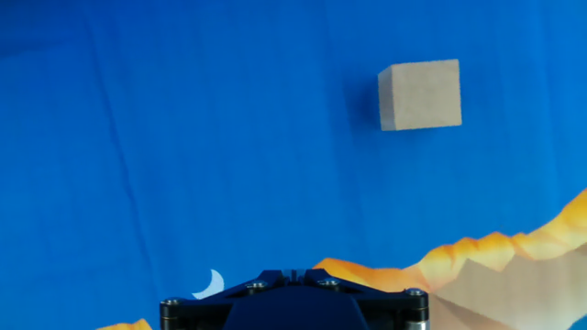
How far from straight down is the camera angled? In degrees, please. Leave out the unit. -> 5
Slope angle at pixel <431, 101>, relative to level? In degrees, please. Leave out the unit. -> 1
